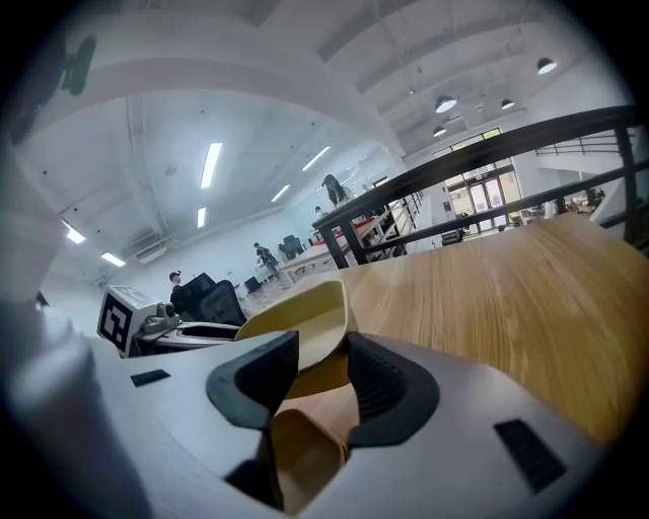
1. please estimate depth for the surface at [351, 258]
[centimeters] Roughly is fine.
about 113 centimeters
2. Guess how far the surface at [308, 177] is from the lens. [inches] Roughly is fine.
about 211 inches
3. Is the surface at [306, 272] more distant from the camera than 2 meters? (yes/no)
yes
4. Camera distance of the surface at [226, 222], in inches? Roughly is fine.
about 199 inches
